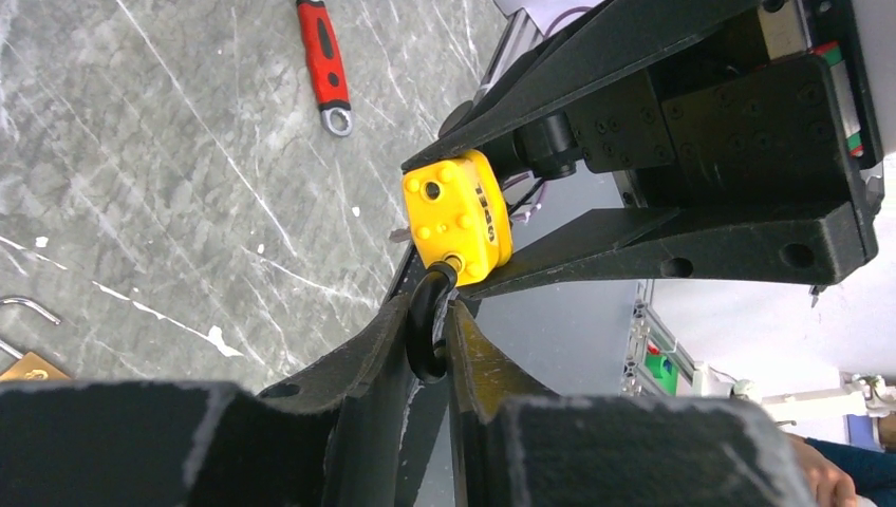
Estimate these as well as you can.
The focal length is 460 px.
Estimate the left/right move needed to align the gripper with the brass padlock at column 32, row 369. Something like 24.7cm to the left.
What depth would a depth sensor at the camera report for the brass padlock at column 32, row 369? Somewhere near 27.5cm.
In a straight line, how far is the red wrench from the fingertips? Roughly 38.8cm.
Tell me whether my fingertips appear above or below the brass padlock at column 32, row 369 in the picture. In the picture, the fingertips are above the brass padlock at column 32, row 369.
